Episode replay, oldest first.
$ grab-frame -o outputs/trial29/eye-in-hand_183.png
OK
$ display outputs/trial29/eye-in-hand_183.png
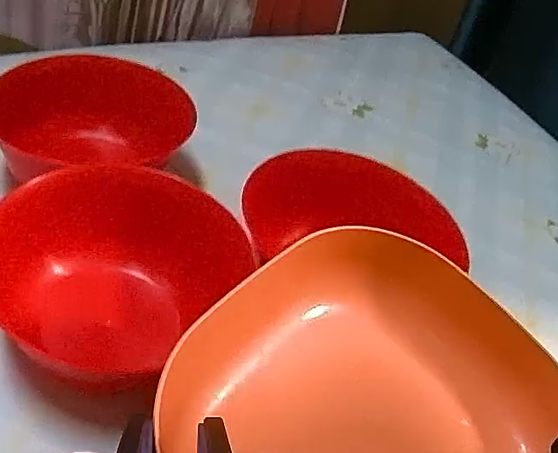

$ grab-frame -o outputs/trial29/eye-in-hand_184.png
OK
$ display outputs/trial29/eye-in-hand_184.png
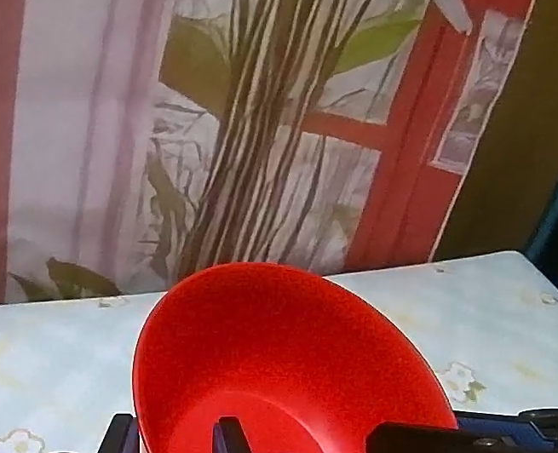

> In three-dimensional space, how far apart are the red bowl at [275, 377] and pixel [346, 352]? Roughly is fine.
3 centimetres
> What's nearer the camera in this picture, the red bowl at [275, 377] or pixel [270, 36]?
The red bowl at [275, 377]
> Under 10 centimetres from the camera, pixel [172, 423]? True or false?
False
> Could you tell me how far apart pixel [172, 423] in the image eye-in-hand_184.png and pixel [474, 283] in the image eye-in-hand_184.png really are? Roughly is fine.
44 centimetres
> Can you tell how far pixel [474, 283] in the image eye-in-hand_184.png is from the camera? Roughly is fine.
58 centimetres
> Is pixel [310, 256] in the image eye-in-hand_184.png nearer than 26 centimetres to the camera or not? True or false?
False
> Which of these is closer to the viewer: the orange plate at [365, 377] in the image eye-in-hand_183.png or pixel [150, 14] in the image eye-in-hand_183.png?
The orange plate at [365, 377] in the image eye-in-hand_183.png
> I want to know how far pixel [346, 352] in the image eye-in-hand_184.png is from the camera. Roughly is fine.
23 centimetres
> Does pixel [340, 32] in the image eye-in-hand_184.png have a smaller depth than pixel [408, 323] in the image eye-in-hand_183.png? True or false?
False
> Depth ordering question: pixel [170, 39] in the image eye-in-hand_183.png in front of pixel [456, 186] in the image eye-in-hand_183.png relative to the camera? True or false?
False
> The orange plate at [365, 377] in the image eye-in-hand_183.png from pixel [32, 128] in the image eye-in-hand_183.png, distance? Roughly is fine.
25 centimetres
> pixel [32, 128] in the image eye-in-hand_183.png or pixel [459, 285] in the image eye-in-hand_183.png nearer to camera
Pixel [459, 285] in the image eye-in-hand_183.png
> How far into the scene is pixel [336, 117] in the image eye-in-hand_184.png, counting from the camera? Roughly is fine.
49 centimetres
